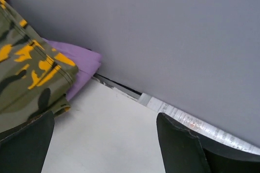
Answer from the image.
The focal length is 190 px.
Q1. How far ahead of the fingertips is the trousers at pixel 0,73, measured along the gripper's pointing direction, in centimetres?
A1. Still 16.1 centimetres.

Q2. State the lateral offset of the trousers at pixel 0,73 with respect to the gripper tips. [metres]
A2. Best guess: 0.195 metres left.

